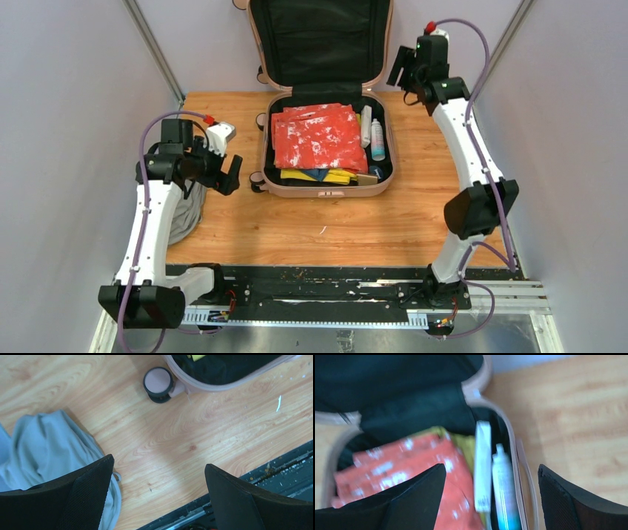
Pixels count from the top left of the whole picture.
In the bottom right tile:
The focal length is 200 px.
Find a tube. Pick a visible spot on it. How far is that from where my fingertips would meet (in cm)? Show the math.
Where the fingertips would meet: pixel (489, 468), depth: about 14.9 cm
Tube: pixel (482, 466), depth: about 37.4 cm
Ahead = object depth - fingertip depth = 37.4 - 14.9 = 22.5 cm
Right of the fingertips: about -2.2 cm
Down from the fingertips: about 2.6 cm
Distance = sqrt(ahead^2 + right^2 + down^2) = sqrt(22.5^2 + (-2.2)^2 + 2.6^2) = 22.8 cm
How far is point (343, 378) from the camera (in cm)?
33.4
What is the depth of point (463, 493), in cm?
36.4
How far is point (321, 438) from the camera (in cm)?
59.8
